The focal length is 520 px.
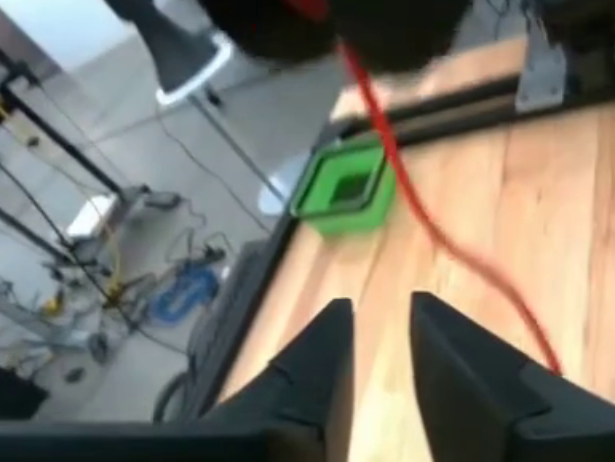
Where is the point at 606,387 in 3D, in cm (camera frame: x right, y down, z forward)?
(20.6, 10.8, 34.4)

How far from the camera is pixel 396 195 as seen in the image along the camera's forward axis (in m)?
0.607

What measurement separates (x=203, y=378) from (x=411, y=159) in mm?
355

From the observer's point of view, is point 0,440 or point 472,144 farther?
point 472,144

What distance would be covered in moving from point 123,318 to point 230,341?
1919 millimetres

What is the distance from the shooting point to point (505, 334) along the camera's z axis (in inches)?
16.29

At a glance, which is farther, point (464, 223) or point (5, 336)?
point (5, 336)

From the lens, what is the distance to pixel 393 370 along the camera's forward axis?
45.6 cm

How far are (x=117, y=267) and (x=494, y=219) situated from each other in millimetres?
2502

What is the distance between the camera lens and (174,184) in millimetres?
2983

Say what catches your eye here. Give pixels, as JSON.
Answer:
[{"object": "strand", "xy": [436, 237]}]

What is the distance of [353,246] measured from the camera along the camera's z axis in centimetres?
59.3

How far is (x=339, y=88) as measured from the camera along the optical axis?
2548 mm

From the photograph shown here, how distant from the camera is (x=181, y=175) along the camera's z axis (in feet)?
9.876

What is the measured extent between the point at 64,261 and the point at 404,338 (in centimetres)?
269.6

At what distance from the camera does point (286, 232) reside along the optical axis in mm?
672

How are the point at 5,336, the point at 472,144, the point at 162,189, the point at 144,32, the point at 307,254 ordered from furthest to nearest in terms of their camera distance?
the point at 162,189
the point at 5,336
the point at 144,32
the point at 307,254
the point at 472,144

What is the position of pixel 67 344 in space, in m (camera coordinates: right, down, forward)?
(-1.113, 0.529, 2.463)
